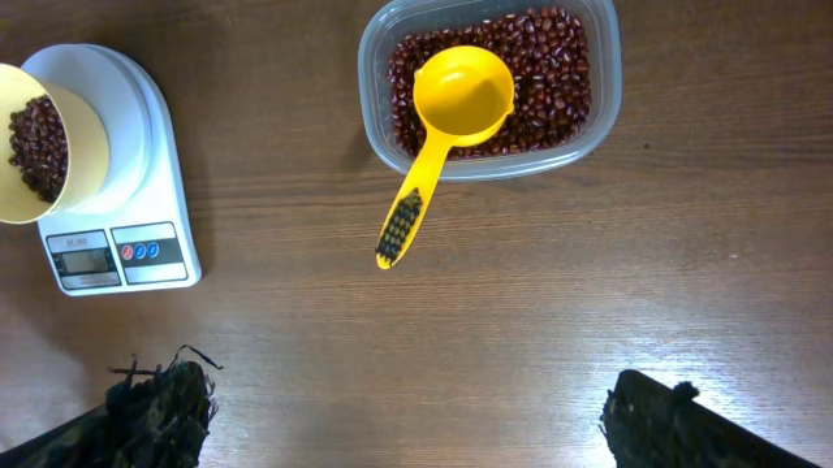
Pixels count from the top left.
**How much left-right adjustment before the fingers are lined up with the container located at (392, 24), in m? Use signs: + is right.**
-0.015

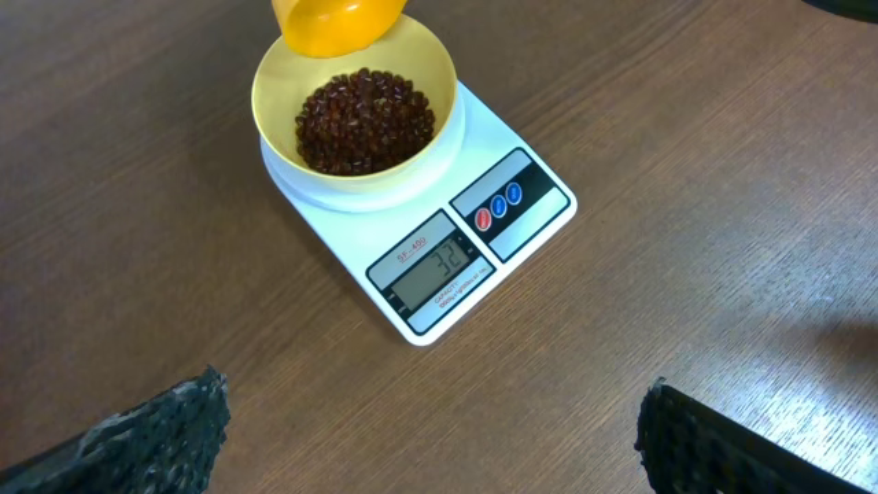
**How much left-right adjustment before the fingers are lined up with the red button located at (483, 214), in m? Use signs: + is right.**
0.030

